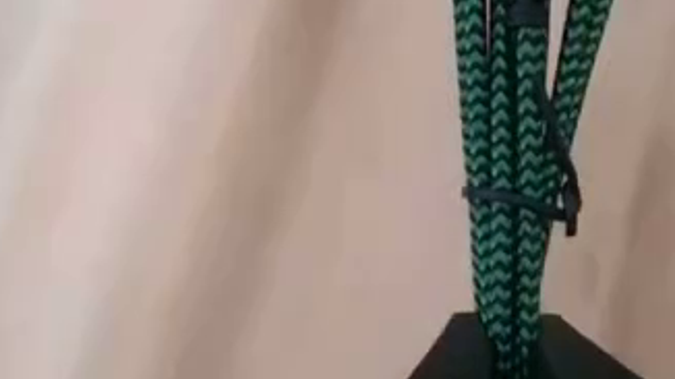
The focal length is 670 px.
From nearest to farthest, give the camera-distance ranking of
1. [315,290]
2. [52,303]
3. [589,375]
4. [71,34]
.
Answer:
[589,375]
[315,290]
[52,303]
[71,34]

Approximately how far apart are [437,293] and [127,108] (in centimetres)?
14.1

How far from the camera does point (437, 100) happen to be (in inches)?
8.69

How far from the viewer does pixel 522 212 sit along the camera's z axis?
0.301 feet

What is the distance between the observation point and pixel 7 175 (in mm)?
281

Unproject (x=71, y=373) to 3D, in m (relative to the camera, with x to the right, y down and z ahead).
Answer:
(-0.089, 0.063, 0.242)

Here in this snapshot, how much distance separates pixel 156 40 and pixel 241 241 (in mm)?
92

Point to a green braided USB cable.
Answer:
(506, 102)

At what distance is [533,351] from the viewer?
89 millimetres

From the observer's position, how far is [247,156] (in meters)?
0.242

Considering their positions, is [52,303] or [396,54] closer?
[396,54]

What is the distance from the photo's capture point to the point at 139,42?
0.909 feet

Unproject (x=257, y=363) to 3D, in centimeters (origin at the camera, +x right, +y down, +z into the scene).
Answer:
(-2.4, 5.5, 21.6)

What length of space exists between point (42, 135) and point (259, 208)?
0.334ft

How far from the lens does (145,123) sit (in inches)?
10.38

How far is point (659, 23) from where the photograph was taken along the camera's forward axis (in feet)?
0.656

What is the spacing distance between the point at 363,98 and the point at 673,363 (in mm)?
130
